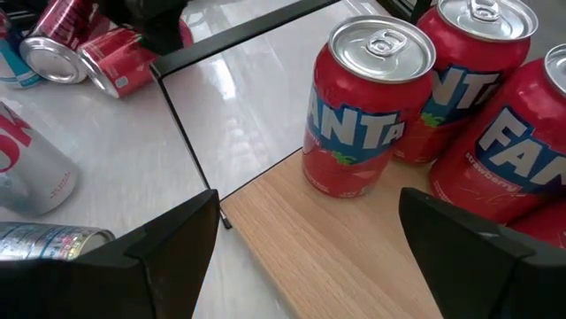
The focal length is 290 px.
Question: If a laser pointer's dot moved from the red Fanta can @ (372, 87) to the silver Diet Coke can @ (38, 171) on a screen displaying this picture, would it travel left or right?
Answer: Left.

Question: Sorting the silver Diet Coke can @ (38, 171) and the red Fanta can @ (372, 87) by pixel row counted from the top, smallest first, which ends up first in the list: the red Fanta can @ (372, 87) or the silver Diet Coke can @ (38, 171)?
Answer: The red Fanta can.

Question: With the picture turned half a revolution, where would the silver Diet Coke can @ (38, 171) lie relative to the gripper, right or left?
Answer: Right.

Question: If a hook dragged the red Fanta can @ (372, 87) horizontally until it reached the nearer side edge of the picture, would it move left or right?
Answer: Right.

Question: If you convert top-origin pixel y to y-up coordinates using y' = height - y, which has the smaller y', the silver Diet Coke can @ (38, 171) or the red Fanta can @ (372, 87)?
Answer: The silver Diet Coke can.

